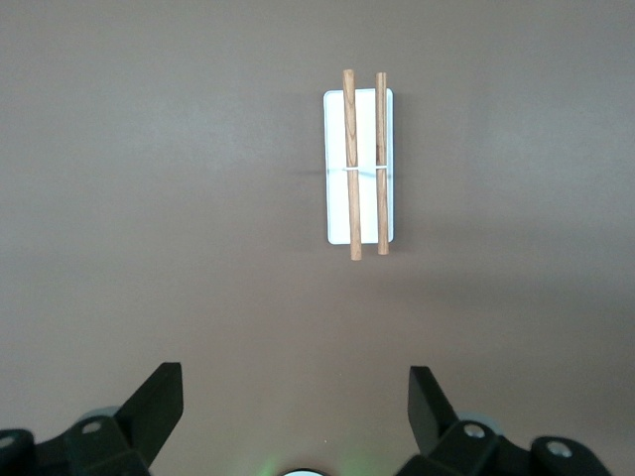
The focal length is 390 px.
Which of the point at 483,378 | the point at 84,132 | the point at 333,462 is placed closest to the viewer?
the point at 84,132

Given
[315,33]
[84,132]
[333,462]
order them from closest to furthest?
[315,33] < [84,132] < [333,462]

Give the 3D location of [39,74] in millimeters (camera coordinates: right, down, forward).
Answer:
(-455, -271, 617)

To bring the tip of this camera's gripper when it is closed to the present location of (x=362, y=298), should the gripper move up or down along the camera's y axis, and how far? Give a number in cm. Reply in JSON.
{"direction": "down", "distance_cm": 3.5}

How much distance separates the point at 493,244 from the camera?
630mm

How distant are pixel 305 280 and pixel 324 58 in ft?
1.17

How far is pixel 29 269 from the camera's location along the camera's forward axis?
26.60 inches

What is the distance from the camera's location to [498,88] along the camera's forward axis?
0.59 m

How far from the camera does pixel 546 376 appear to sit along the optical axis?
665 mm

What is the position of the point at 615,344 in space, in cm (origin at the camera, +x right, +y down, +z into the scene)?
(50.2, 17.4, 64.9)

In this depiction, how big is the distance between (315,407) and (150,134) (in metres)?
0.55

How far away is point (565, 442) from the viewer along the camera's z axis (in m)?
0.12

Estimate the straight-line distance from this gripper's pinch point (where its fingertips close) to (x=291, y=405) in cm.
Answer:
58.6

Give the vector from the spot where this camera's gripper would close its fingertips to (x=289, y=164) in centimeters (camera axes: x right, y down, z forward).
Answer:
(-4.1, -18.9, 46.0)

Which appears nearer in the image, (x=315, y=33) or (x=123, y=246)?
(x=315, y=33)

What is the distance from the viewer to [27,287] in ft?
2.24

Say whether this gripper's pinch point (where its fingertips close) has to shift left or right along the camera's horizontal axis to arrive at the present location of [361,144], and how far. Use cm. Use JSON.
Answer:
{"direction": "right", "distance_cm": 7.1}

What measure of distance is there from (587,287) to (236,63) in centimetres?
67.8

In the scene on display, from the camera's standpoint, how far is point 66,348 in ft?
2.29

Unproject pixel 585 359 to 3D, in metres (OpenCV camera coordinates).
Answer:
(0.457, 0.202, 0.656)

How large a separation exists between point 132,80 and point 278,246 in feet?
1.16

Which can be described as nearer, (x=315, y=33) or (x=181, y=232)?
(x=315, y=33)

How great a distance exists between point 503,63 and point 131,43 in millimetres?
580

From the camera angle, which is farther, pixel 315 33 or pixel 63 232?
pixel 63 232

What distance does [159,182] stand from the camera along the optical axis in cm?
63.9

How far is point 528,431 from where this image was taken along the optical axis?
0.69 metres

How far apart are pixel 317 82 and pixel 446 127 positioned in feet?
0.70
